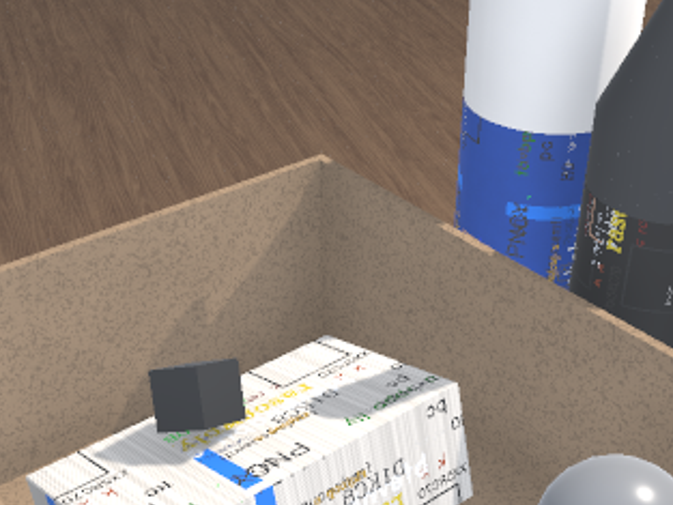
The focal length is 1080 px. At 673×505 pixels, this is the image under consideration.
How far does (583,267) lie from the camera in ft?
1.71

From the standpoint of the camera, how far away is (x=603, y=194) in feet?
1.62

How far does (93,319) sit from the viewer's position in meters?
0.54

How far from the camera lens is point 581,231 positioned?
0.52 metres

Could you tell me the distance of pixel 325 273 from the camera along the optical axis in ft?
2.08

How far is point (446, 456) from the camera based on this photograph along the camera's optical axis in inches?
19.15

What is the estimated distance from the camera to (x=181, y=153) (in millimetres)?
2298

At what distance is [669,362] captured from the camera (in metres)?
0.45

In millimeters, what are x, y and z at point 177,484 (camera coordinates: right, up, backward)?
(-65, -95, -440)

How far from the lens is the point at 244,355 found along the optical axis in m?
0.62
